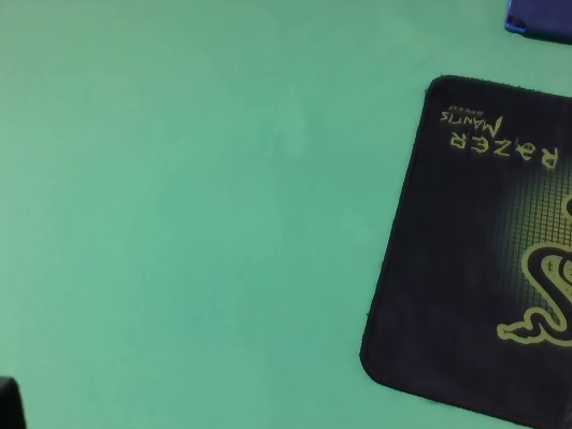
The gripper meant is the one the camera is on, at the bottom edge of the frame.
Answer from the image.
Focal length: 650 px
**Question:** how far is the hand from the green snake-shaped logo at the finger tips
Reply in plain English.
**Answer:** Around 12.7 inches to the green snake-shaped logo.

